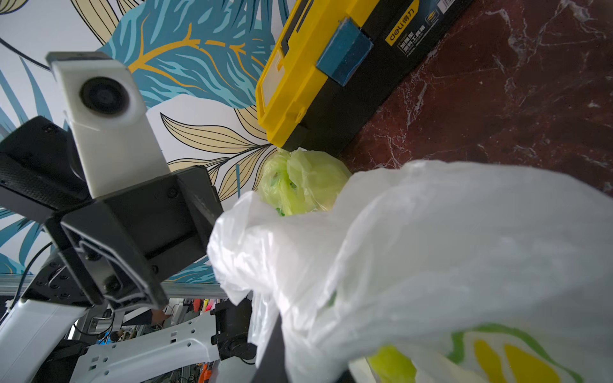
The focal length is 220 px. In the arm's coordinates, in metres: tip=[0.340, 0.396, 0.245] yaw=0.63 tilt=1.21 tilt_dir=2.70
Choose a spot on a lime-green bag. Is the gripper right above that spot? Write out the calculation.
Lime-green bag: at (303, 181)
Spot straight below the gripper: (480, 316)
Error right in the image ≈ -0.142 m
Error up in the image ≈ 0.172 m
Image right, in the arm's axes = (cos(yaw), sin(yaw)) = (cos(0.63), sin(0.63)) = (0.808, 0.589)
Image up, in the arm's axes = (-sin(yaw), cos(yaw)) = (-0.589, 0.808)
Move = error right × image right + error up × image up = -0.142 × (0.808, 0.589) + 0.172 × (-0.589, 0.808) = (-0.216, 0.055) m
New position = tip + move = (0.340, 0.396) + (-0.216, 0.055) = (0.124, 0.451) m
Distance to move = √((-0.216)² + 0.055²) = 0.223 m
Lined up (within 0.02 m)? 0.223 ≥ 0.02, so no
